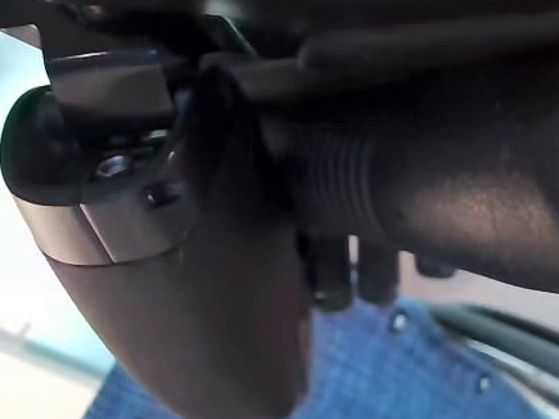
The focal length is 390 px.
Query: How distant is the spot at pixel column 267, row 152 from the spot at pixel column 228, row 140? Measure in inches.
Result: Approx. 0.4 in
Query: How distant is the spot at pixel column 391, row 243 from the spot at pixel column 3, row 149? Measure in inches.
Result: Approx. 2.5 in
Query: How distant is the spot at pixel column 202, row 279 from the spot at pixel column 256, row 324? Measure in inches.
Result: Approx. 0.7 in
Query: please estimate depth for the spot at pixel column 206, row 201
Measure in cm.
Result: Approx. 6.3 cm
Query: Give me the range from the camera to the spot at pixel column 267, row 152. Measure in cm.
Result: Approx. 7.4 cm
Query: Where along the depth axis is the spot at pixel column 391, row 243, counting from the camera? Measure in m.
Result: Approx. 0.070 m
